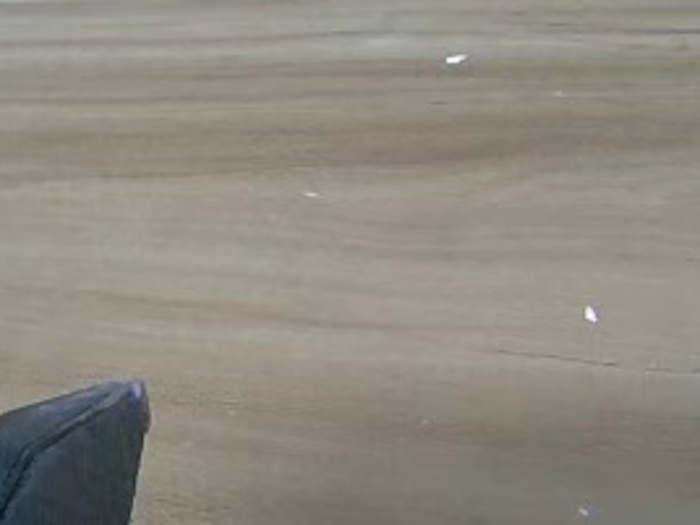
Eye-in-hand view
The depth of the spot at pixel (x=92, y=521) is 8.6 centimetres.
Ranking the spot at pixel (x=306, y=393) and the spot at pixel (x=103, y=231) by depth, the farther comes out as the spot at pixel (x=103, y=231).
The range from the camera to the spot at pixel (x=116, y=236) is 21.0 centimetres.
